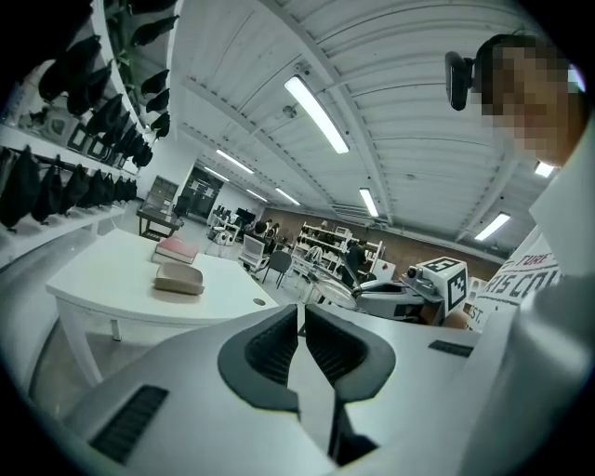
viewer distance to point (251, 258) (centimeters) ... 239.2
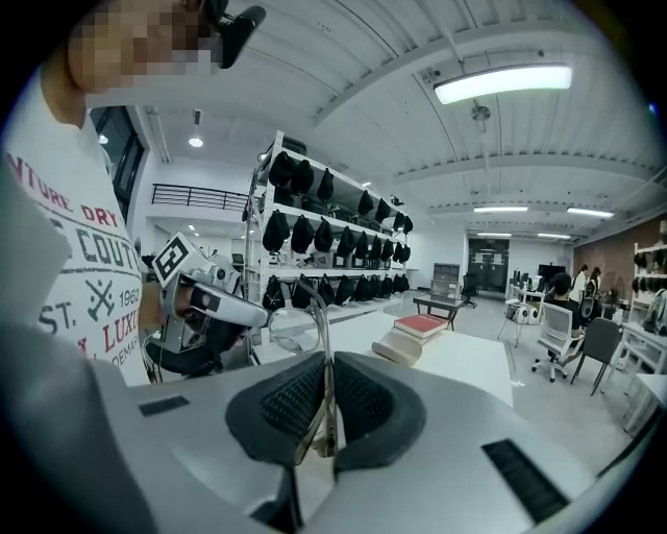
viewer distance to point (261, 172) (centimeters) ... 115.9
